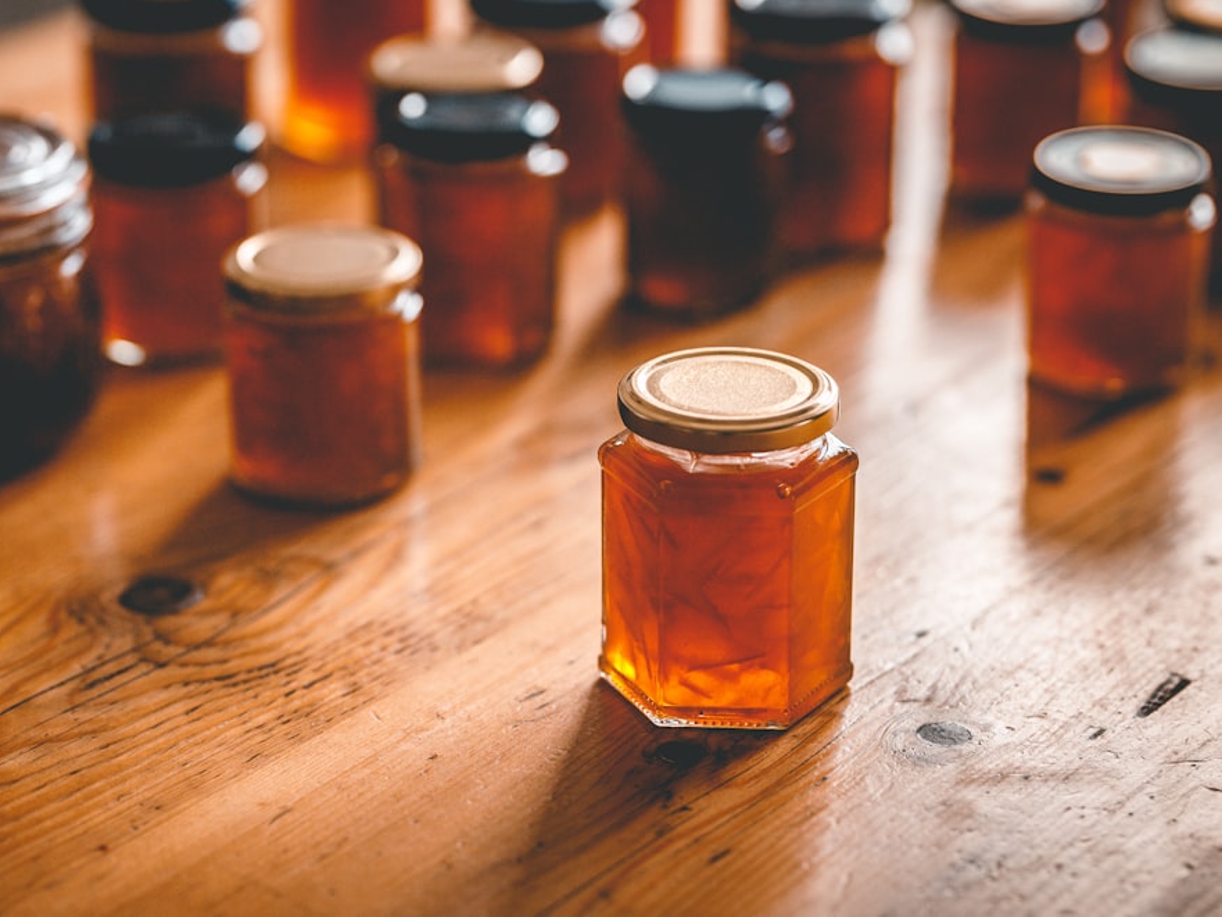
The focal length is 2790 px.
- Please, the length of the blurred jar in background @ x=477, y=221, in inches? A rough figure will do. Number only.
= 4
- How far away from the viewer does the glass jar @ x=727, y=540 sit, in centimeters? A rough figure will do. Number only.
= 81
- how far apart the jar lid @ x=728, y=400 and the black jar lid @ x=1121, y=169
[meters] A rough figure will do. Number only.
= 0.27
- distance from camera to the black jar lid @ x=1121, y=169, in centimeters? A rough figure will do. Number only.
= 101
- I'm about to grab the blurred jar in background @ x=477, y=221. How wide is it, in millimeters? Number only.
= 67
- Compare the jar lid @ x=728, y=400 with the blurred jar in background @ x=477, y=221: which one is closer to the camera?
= jar lid
